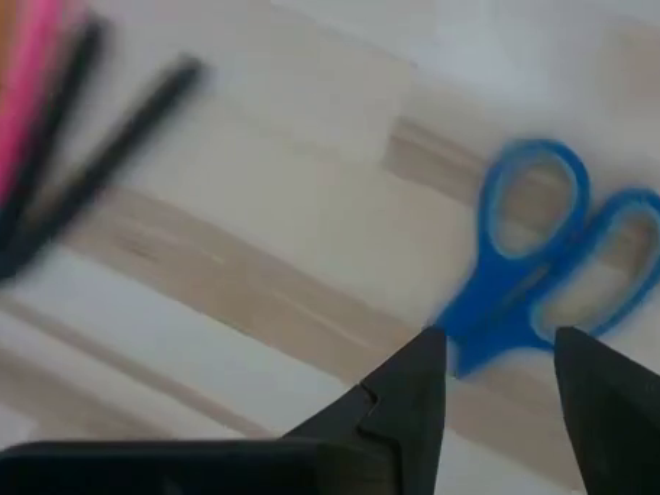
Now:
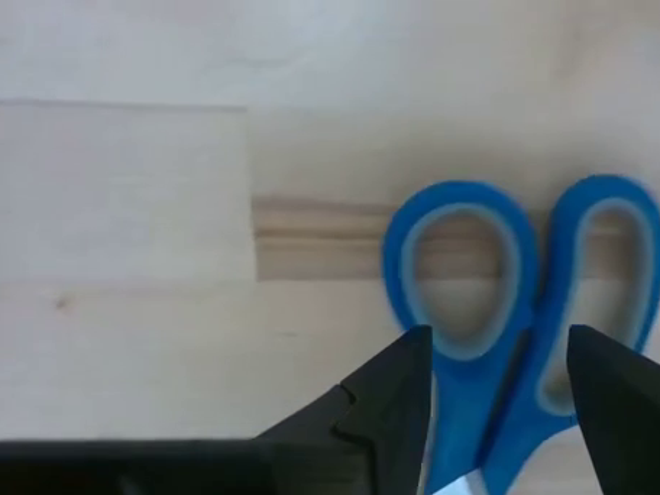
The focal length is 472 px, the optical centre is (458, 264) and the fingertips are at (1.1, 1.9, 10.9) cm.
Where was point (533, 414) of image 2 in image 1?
[522, 328]
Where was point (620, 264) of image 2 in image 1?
[629, 262]
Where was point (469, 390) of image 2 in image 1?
[492, 278]
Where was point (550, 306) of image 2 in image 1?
[569, 261]
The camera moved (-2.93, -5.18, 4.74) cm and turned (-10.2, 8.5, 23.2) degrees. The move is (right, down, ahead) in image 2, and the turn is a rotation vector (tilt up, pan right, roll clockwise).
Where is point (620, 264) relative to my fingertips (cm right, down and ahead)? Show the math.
Same point in image 1: (629, 262)
Lens distortion: small
With the camera's turn undone = (629, 262) rotated by (10.2, -8.5, -23.2) degrees = (528, 128)
Shift in y = 128 − 264 = -136 px
Pixels from centre = 128 − 264 = -136 px
Depth = (focal length × move down − pixels from centre × move ahead) / shift = (472 × (-5.18) − (-136) × 4.74) / (-136) = (-2444.96 − (-644.64)) / (-136) = -1800.32 / (-136) = 13.2 cm
Right of the camera = (x − centre x) × depth / focal length = (620 − 458) × 13.2 / 472 = 4.5 cm
Down from the camera = (y − centre y) × depth / focal length = (264 − 264) × 13.2 / 472 = 0.0 cm
Offset = (right, down, depth) − fingertips = (4.5, 0.0, 13.2) − (1.1, 1.9, 10.9) = (3.4, -1.9, 2.3) cm
Between the fingers? no
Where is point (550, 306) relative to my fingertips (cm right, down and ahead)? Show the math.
Same point in image 1: (569, 261)
Lens distortion: small
With the camera's turn undone = (569, 261) rotated by (10.2, -8.5, -23.2) degrees = (474, 149)
Shift in y = 149 − 306 = -157 px
Pixels from centre = 149 − 264 = -115 px
Depth = (focal length × move down − pixels from centre × move ahead) / shift = (472 × (-5.18) − (-115) × 4.74) / (-157) = (-2444.96 − (-545.1)) / (-157) = -1899.86 / (-157) = 12.1 cm
Right of the camera = (x − centre x) × depth / focal length = (550 − 458) × 12.1 / 472 = 2.4 cm
Down from the camera = (y − centre y) × depth / focal length = (306 − 264) × 12.1 / 472 = 1.1 cm
Offset = (right, down, depth) − fingertips = (2.4, 1.1, 12.1) − (1.1, 1.9, 10.9) = (1.3, -0.8, 1.2) cm
Between the fingers? maybe
